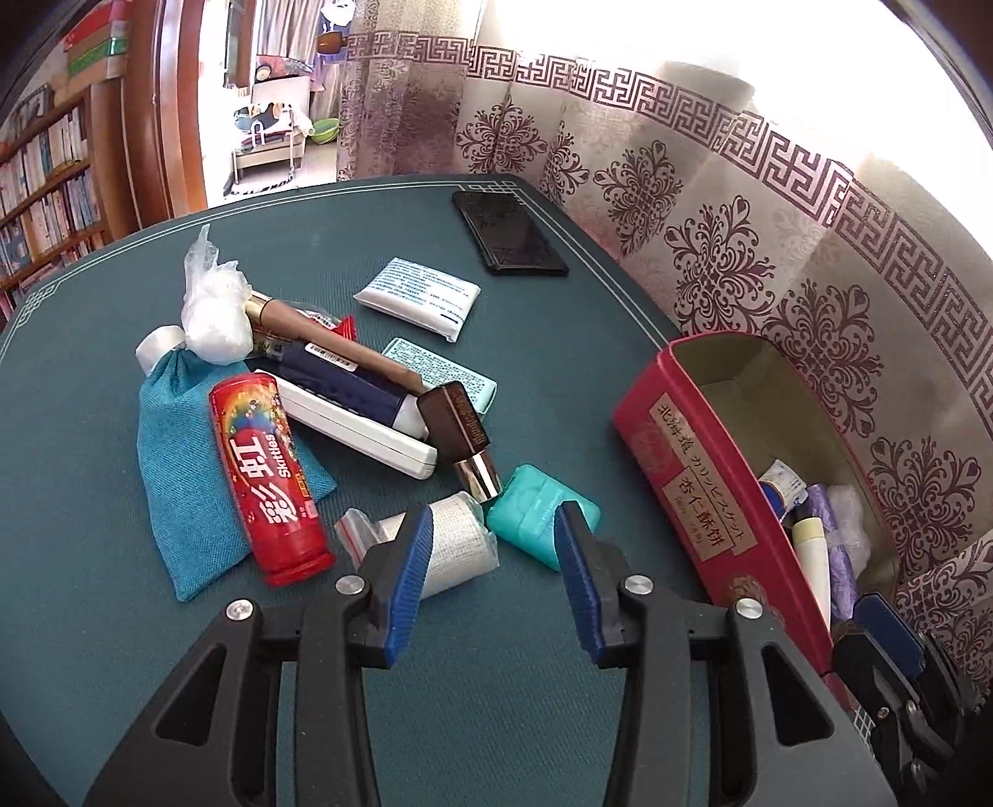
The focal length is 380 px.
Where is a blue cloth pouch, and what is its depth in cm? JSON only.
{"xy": [180, 471], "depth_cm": 13.6}
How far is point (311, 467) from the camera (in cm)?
17.2
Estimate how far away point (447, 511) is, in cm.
15.0
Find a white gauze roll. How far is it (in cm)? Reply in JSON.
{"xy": [456, 547], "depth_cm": 14.3}
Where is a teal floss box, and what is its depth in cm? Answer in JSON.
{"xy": [533, 506], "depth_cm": 17.8}
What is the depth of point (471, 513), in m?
0.152
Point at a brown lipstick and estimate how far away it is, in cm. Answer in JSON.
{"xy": [462, 428], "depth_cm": 17.8}
